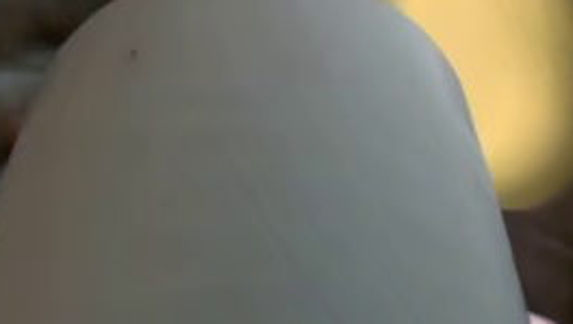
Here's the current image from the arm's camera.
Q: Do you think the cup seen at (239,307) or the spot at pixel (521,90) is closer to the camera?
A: the cup seen at (239,307)
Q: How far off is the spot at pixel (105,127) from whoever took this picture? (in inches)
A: approx. 3 inches
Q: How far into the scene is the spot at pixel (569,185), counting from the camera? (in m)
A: approx. 0.54 metres
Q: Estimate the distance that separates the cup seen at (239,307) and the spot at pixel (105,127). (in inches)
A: approx. 1 inch
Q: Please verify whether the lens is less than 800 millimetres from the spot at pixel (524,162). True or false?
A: true
